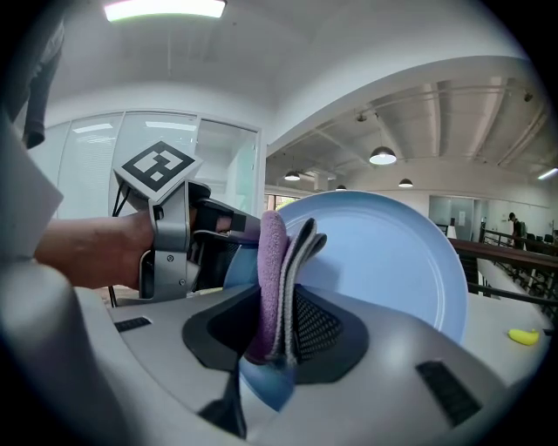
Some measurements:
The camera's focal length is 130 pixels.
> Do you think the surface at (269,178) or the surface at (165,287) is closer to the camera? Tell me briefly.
It's the surface at (165,287).
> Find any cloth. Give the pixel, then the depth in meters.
(269,262), 0.1 m
